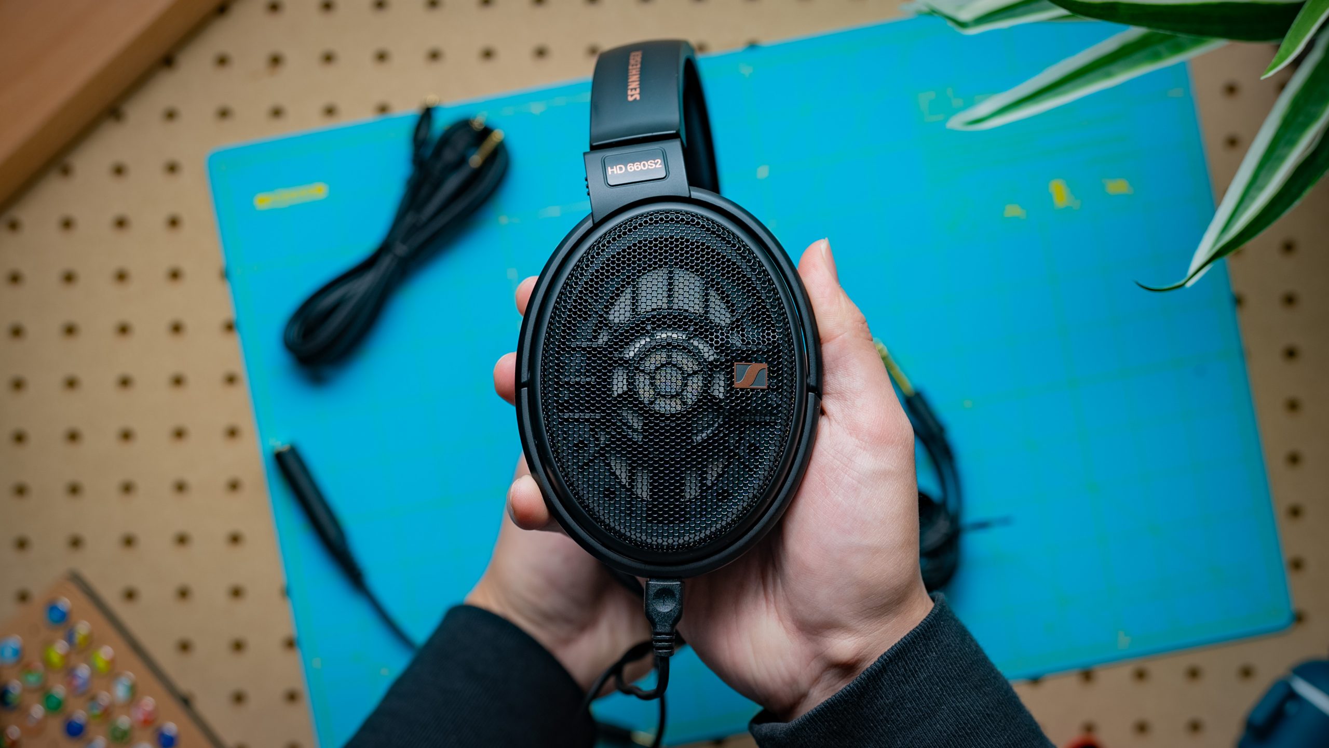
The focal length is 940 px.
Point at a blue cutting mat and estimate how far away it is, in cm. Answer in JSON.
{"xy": [926, 275], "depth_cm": 54.0}
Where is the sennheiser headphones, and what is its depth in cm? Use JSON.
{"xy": [665, 341], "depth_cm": 31.5}
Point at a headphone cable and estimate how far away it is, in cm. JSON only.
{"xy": [408, 235], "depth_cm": 52.8}
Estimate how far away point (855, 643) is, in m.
0.383
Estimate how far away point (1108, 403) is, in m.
0.536
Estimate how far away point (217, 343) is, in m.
0.547
